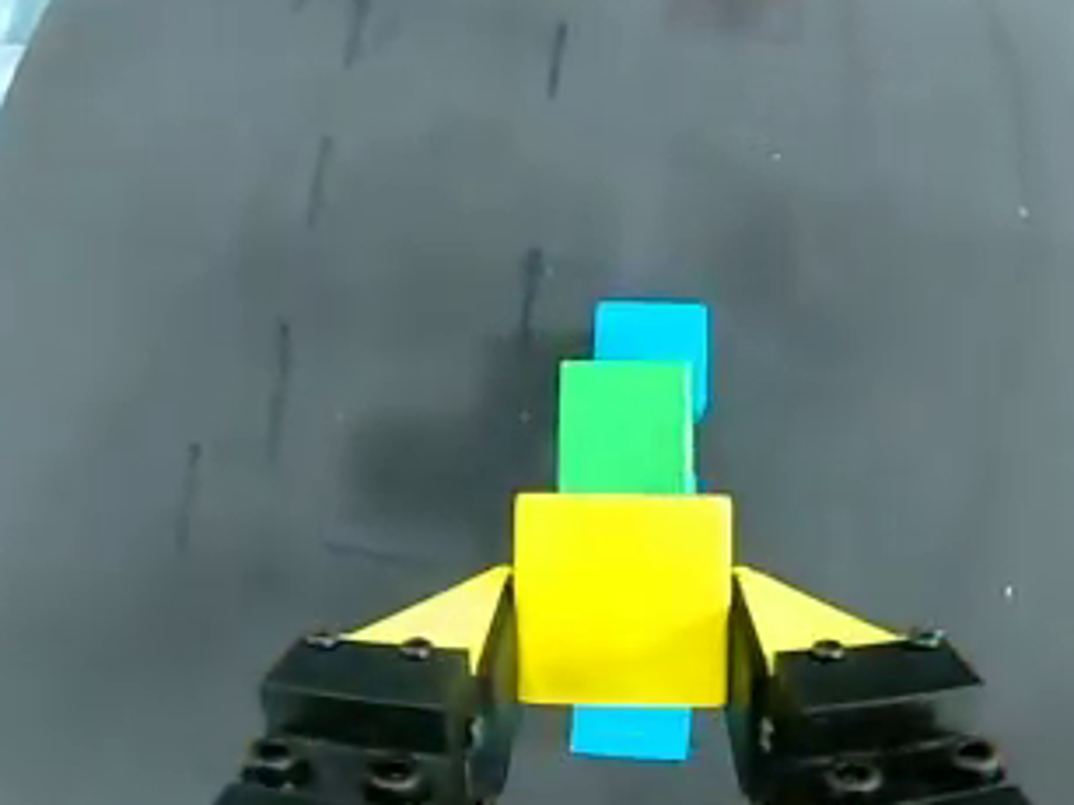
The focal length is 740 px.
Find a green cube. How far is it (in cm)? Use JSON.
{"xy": [624, 407], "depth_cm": 16.3}
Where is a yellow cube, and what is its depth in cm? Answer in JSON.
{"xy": [631, 554], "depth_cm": 10.8}
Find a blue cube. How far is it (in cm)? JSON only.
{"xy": [669, 334], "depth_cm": 19.7}
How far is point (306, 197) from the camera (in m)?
0.247
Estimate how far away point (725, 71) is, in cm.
25.5
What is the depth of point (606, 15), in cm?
26.4
